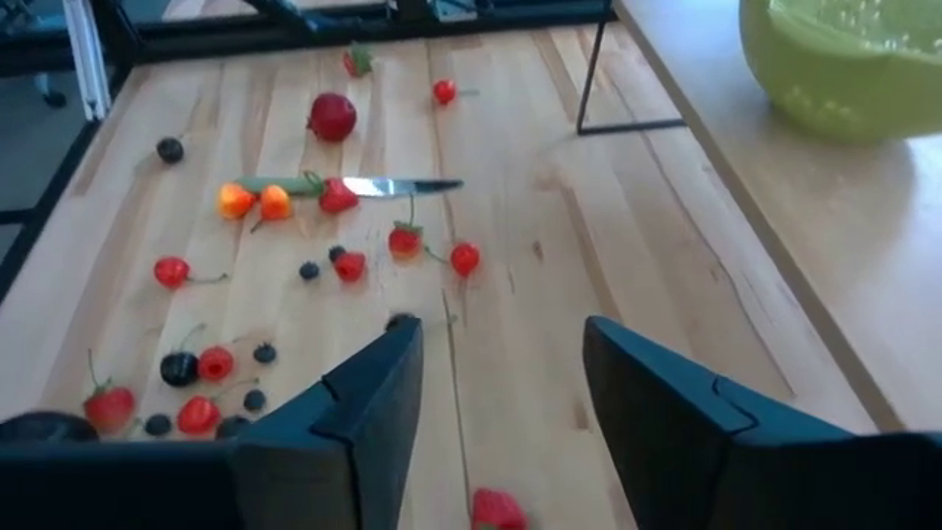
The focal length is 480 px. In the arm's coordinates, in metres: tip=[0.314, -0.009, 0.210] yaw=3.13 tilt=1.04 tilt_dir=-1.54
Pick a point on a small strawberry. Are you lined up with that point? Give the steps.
Small strawberry: pixel (495, 508)
Spot straight below the gripper: (512, 528)
Error right in the image ≈ -0.009 m
Error up in the image ≈ 0.006 m
Image right, in the arm's axes = (cos(yaw), sin(yaw)) = (cos(3.13), sin(3.13)) = (-1.000, 0.012)
Image up, in the arm's axes = (-sin(yaw), cos(yaw)) = (-0.012, -1.000)
Move = error right * image right + error up * image up = -0.009 * (-1.000, 0.012) + 0.006 * (-0.012, -1.000) = (0.009, -0.006) m
Target = tip + move = (0.314, -0.009) + (0.009, -0.006) = (0.323, -0.015) m
Length of the move = sqrt(0.009^2 + (-0.006)^2) = 0.011 m
Lined up (within 0.02 m)? 0.011 < 0.02, so yes
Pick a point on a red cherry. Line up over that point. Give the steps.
Red cherry: pixel (465, 255)
Spot straight below the gripper: (512, 528)
Error right in the image ≈ -0.027 m
Error up in the image ≈ 0.190 m
Image right, in the arm's axes = (cos(yaw), sin(yaw)) = (cos(3.13), sin(3.13)) = (-1.000, 0.012)
Image up, in the arm's axes = (-sin(yaw), cos(yaw)) = (-0.012, -1.000)
Move = error right * image right + error up * image up = -0.027 * (-1.000, 0.012) + 0.190 * (-0.012, -1.000) = (0.025, -0.190) m
Target = tip + move = (0.314, -0.009) + (0.025, -0.190) = (0.339, -0.199) m
Length of the move = sqrt(0.025^2 + (-0.190)^2) = 0.192 m
Lined up before moving (within 0.02 m)? 0.192 >= 0.02, so no
